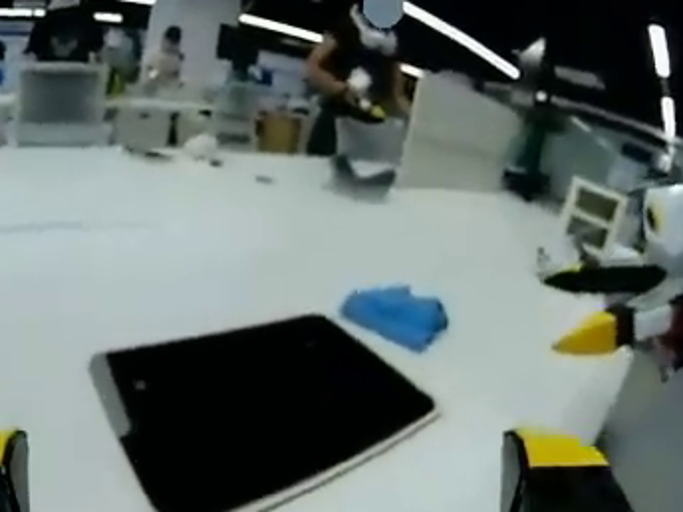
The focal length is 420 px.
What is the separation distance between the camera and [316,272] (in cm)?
53.4

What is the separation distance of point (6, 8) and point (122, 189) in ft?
19.992

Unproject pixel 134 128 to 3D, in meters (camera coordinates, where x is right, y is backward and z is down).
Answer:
(-1.422, -2.601, -0.911)

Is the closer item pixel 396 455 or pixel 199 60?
pixel 396 455

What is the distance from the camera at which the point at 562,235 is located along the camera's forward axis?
1206 millimetres

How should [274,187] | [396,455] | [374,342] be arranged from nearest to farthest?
[396,455], [374,342], [274,187]

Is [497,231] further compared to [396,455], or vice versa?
[497,231]

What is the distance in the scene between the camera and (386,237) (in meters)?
0.750

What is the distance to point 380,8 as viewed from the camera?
1.695 metres

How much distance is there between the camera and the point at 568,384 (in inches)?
16.08

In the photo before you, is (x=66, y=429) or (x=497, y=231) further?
(x=497, y=231)

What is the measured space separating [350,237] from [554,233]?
0.879 m

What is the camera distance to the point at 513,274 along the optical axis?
721 millimetres

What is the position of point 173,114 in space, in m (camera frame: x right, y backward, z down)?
(-1.183, -2.761, -1.040)

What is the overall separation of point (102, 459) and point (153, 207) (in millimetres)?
501

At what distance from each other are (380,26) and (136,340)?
175.9cm

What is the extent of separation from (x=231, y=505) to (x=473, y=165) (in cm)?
151.8

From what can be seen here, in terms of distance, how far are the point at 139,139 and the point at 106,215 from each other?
8.158ft

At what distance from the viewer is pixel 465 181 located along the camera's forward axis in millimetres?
1536

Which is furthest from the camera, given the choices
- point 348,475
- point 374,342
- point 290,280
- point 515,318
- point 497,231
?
point 497,231

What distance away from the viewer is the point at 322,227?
28.17 inches

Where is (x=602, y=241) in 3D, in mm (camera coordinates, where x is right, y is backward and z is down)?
(814, -1120, -41)

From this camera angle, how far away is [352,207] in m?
0.902
